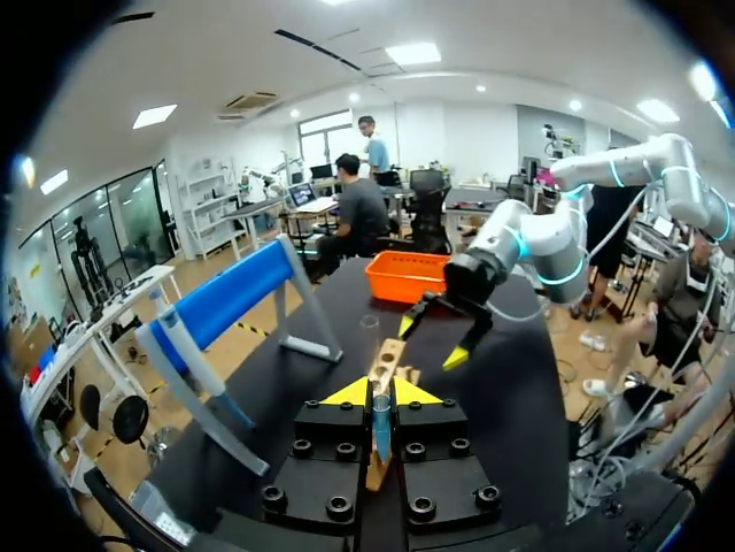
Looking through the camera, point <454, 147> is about 4.36 metres away.
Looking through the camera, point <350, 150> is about 5.09 metres away.
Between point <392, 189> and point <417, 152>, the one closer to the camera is point <392, 189>.
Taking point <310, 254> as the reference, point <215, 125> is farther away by 0.47 metres.
